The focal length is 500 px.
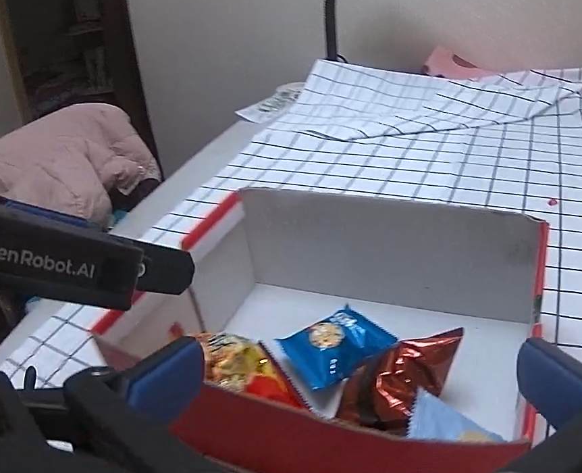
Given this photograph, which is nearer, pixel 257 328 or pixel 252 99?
pixel 257 328

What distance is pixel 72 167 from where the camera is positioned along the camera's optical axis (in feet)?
3.581

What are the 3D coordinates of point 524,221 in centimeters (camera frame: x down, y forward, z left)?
(-1.1, 35.9, -18.0)

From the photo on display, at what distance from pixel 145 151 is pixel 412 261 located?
97.4 cm

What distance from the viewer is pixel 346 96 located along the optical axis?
3.158ft

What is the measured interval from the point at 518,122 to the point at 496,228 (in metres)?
0.523

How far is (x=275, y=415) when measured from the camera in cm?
25.4

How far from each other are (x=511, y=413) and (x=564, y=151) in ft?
1.668

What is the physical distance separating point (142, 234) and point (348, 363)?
37.0 centimetres

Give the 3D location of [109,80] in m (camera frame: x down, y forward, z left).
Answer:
(-0.993, 3.021, 1.204)

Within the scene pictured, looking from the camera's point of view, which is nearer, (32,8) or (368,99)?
(368,99)

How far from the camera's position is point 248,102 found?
4.324ft

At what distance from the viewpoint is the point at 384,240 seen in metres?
0.427

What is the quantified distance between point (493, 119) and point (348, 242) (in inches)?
20.66

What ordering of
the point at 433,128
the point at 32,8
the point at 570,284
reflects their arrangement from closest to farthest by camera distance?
the point at 570,284 < the point at 433,128 < the point at 32,8

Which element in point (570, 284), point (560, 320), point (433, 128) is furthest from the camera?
point (433, 128)

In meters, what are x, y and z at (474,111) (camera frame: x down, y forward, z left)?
(-0.227, 0.849, -0.329)

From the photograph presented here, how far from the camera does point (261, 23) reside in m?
1.188

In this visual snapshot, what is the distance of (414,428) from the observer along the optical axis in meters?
0.272

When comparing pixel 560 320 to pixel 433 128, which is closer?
pixel 560 320

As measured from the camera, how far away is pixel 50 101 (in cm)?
319.8

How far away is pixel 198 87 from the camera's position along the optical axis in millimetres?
1347

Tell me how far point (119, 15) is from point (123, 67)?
31.2 cm
